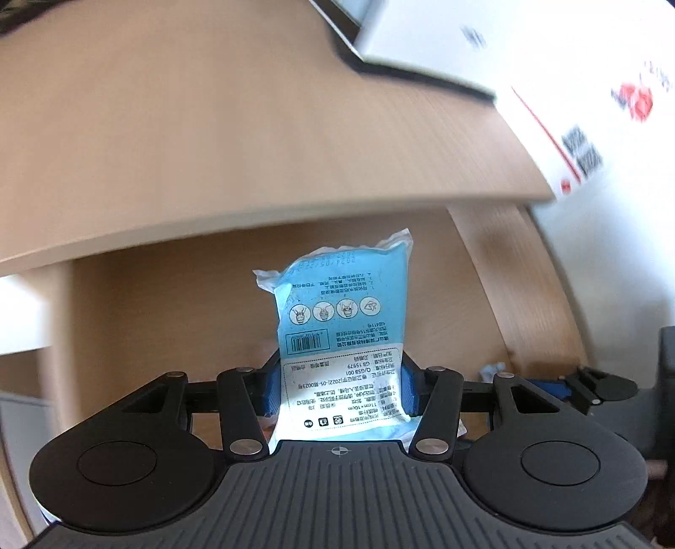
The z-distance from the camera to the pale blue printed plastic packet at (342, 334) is 11.9 cm.
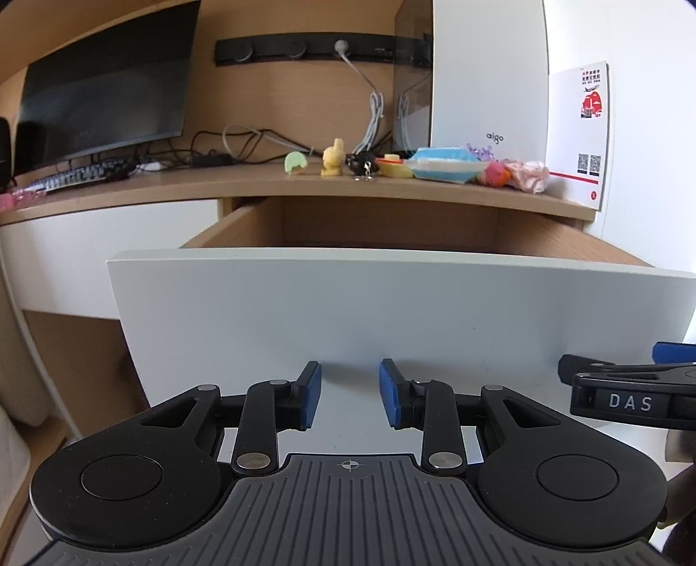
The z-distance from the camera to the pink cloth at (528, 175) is 37.2 cm.
